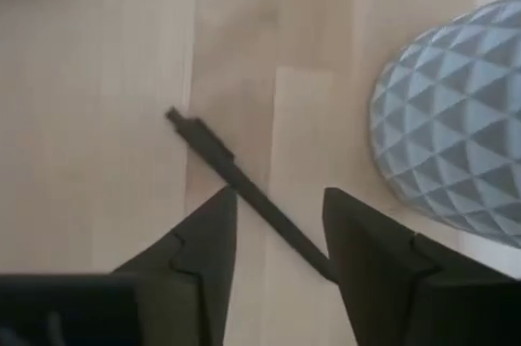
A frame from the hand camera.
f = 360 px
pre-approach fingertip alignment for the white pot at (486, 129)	92 mm right, 13 mm up.
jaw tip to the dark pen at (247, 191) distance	82 mm.
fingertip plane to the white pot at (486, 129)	44 mm.
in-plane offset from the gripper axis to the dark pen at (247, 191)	7 mm left, 31 mm down.
